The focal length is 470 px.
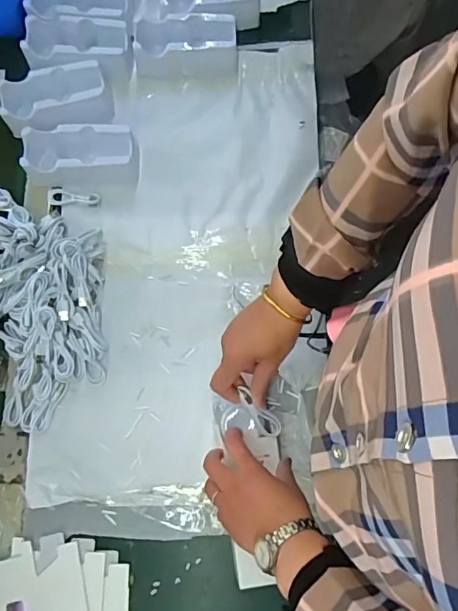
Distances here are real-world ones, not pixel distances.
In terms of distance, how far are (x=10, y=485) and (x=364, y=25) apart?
1.166 meters

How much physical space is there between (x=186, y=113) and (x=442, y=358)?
66.7cm

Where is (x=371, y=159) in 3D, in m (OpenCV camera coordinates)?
(0.113, -0.115, 0.374)

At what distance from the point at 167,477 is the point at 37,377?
21.9 cm

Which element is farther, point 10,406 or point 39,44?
point 39,44

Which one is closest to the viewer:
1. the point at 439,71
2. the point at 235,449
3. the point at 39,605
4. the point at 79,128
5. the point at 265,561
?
the point at 439,71

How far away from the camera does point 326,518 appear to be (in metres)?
0.366

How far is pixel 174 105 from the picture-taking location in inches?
29.51

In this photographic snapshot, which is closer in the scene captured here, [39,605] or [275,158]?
[39,605]

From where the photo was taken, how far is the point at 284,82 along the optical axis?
755 mm

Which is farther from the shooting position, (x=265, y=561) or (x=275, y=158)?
(x=275, y=158)

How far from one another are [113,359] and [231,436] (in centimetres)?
21.7

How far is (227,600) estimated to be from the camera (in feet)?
1.949

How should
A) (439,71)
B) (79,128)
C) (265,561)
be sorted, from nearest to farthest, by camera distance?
(439,71), (265,561), (79,128)

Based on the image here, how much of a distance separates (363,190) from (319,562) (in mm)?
315

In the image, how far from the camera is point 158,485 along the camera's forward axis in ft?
2.045

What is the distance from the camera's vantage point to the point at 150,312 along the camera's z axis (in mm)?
676

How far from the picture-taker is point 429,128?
0.311 m

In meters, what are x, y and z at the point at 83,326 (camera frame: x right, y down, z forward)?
(-0.200, 0.029, 0.646)

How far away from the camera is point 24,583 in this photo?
596 mm

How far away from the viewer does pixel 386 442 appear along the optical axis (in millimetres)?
208

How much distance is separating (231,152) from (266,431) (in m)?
0.419

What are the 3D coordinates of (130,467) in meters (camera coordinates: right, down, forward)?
(-0.131, 0.215, 0.628)
